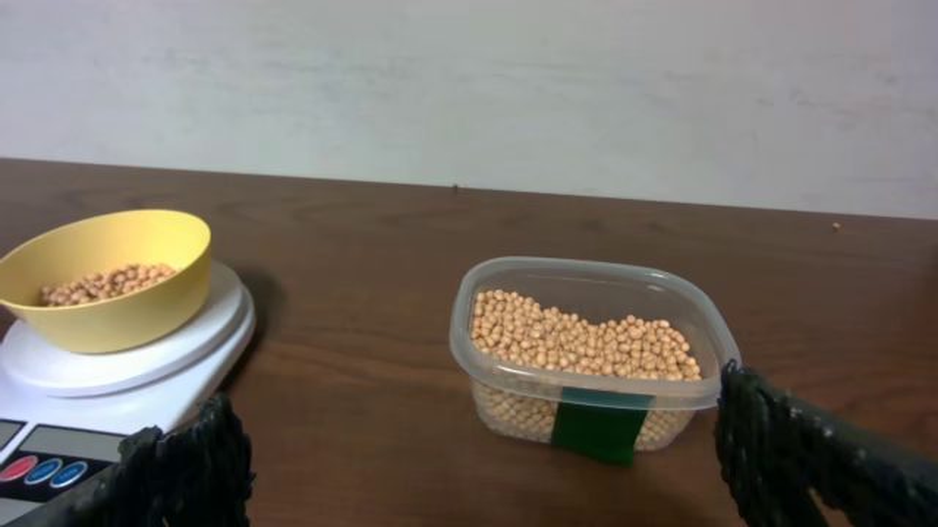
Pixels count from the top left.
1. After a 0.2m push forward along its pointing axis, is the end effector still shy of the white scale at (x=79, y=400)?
No.
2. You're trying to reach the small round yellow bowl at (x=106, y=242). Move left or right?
Left, I think.
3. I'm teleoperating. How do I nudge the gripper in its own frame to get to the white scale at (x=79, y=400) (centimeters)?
Move the gripper 22.7cm left, 11.8cm down and 14.4cm forward.
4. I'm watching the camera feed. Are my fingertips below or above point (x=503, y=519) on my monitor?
In the picture, the fingertips are above point (x=503, y=519).
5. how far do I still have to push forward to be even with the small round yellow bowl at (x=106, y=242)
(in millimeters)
242mm.
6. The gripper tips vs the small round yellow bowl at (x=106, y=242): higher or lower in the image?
The gripper tips are lower in the image.
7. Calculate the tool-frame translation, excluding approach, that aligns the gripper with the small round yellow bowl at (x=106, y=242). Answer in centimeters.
Shift 26.0cm left and 5.8cm down.
